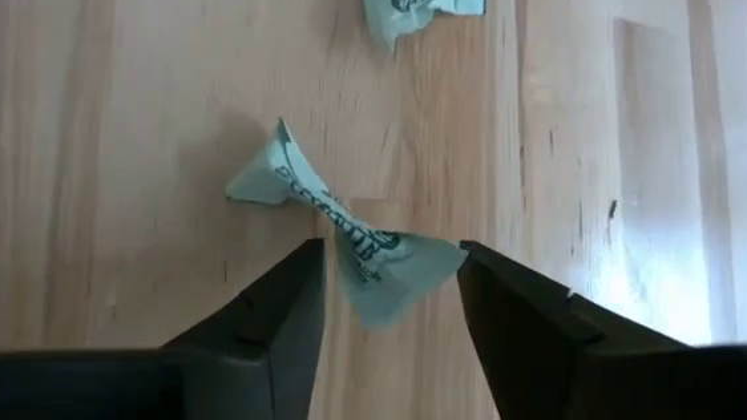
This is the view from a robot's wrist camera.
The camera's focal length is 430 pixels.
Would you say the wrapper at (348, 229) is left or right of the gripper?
left

